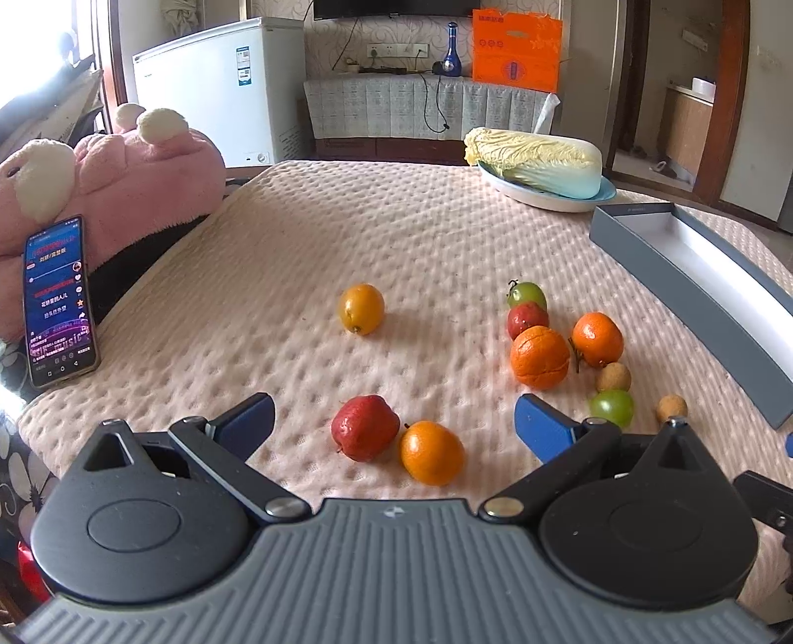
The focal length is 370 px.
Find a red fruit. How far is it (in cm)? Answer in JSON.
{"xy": [365, 425], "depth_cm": 17.7}
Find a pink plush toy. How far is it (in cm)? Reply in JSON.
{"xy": [133, 184], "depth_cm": 29.7}
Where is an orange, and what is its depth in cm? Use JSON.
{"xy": [540, 354], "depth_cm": 20.8}
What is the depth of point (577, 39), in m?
1.442
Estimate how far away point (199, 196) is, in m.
0.358
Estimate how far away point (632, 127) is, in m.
2.588
